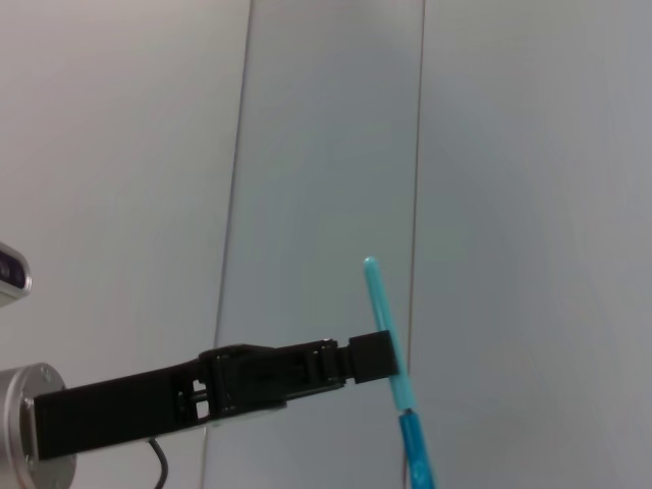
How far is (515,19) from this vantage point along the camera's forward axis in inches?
23.53

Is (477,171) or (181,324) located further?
(181,324)

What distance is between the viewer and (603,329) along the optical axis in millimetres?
475

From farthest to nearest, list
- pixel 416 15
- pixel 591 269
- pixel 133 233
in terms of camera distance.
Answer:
pixel 133 233 > pixel 416 15 > pixel 591 269

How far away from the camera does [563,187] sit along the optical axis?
1.719 feet

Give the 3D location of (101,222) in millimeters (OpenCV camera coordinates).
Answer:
(-311, -32, 836)

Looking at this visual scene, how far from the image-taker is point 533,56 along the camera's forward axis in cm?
57.4

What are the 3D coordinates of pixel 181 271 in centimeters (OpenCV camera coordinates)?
(-21.9, 3.7, 89.5)

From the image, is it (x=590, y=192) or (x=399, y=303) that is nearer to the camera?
(x=590, y=192)

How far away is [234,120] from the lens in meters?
0.97

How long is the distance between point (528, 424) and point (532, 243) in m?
0.15

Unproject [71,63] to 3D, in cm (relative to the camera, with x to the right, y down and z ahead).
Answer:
(-35.1, -24.6, 83.9)

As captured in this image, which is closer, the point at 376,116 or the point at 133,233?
the point at 376,116

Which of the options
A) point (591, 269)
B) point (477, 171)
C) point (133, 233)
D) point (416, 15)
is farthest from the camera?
point (133, 233)

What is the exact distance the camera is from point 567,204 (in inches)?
20.40

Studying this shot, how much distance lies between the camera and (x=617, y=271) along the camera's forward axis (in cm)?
47.5

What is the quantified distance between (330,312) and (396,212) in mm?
146

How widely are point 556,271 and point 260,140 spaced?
538 millimetres

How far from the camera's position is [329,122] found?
0.80 m

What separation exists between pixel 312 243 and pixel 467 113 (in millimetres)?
260

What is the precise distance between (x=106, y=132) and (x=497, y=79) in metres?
0.54

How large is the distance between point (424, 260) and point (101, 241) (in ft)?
1.49

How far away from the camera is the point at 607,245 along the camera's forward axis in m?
0.48
